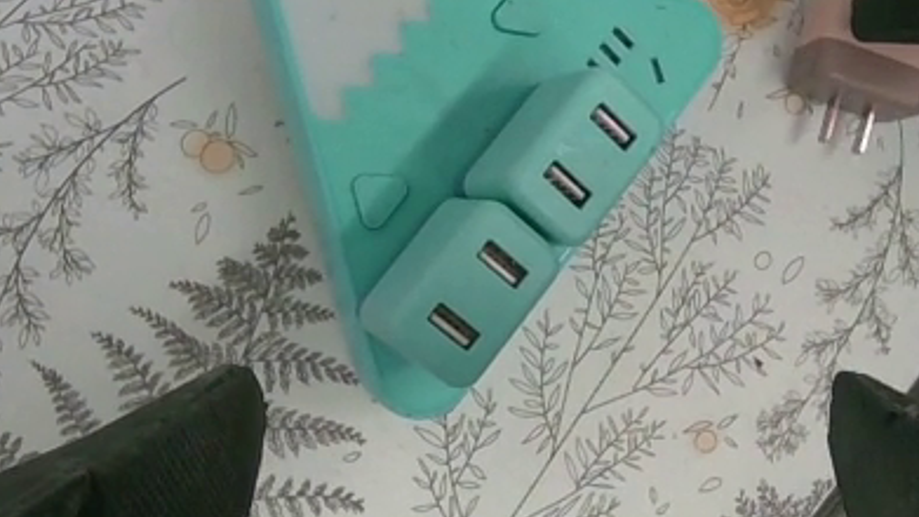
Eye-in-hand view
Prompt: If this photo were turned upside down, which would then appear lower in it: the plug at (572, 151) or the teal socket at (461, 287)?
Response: the plug

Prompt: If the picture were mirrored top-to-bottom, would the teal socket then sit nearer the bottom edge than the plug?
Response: no

